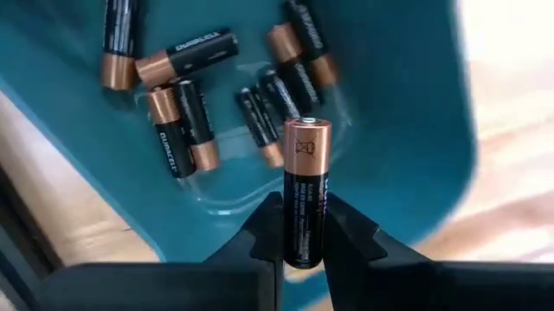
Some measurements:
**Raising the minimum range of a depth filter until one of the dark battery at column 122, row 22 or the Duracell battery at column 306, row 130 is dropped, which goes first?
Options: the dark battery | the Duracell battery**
the Duracell battery

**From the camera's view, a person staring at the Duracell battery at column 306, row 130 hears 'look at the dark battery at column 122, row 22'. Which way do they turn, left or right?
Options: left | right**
left

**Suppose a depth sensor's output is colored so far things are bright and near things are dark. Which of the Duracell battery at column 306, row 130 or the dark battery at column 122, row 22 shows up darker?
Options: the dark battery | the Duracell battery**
the Duracell battery

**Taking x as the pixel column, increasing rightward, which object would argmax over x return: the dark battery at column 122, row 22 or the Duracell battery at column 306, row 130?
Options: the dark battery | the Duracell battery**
the Duracell battery

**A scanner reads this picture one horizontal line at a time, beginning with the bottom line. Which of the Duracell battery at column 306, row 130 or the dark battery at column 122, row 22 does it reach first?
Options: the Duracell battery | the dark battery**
the Duracell battery

